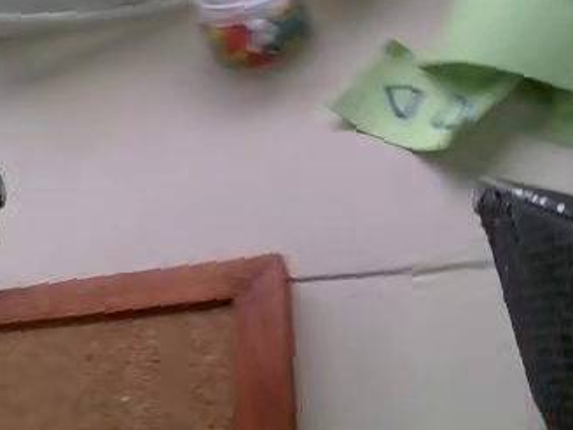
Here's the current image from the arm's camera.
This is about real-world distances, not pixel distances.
The estimated distance from the spot at (552,268) to the spot at (427,91) is 218 mm.
The estimated distance from the spot at (549,145) to the spot at (254,84) is 133 mm.
The estimated distance from the spot at (514,226) to the spot at (528,313) is 11 mm.
Of the spot at (528,313) and the spot at (549,145), the camera is farther from the spot at (549,145).
Along the camera's viewing axis, the spot at (552,268) is 88 mm out.
The spot at (254,84) sits 328 mm from the camera.
The distance from the camera to the spot at (427,91) is 296 mm.
